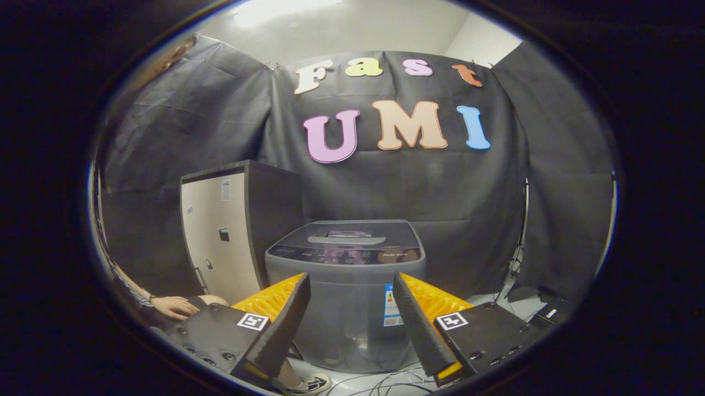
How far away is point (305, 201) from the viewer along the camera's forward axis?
885 mm

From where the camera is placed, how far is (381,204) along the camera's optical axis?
0.793 m

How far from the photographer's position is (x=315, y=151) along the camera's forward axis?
2.770ft

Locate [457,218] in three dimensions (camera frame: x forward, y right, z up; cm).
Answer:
(73.6, 46.1, -6.8)

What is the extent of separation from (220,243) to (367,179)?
64.4 centimetres

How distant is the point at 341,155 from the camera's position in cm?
80.6

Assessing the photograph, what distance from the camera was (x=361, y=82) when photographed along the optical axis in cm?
76.3

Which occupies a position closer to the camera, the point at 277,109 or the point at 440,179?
the point at 440,179

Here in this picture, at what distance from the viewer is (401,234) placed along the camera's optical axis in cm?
49.0

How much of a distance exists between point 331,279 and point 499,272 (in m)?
1.004

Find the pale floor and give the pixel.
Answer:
(512,302)

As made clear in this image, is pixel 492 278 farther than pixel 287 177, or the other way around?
pixel 492 278

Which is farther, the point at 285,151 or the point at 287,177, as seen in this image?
the point at 285,151

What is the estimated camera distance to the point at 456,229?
0.739 metres

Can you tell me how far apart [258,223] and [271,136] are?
71.5 cm

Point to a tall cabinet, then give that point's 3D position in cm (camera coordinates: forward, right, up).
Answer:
(220, 230), at (36.0, -34.6, -7.5)

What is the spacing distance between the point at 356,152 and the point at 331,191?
0.242 m

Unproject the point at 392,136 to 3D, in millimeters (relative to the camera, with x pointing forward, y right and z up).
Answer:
(730, 159, 348)

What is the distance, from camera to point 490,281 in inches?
29.18
